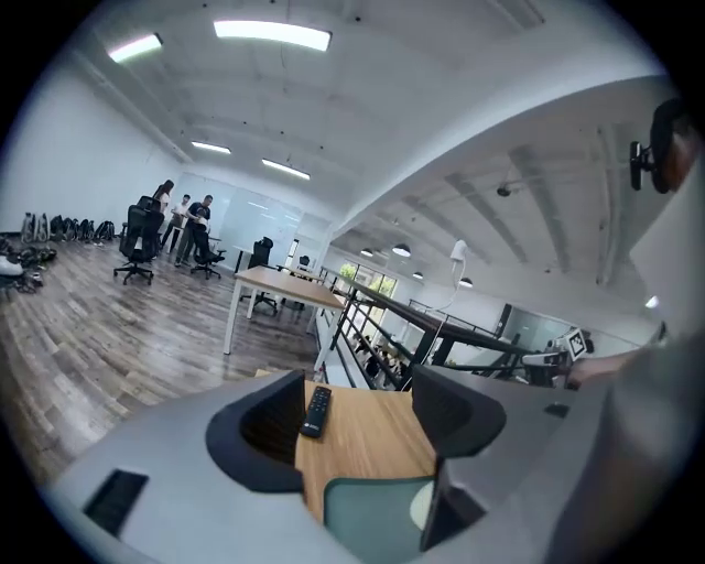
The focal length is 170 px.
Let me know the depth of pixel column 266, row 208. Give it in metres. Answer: 4.16
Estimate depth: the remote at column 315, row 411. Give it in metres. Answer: 0.31
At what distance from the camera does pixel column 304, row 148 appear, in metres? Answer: 3.36
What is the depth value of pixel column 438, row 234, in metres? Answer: 5.24
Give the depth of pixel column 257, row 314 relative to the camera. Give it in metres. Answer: 2.29
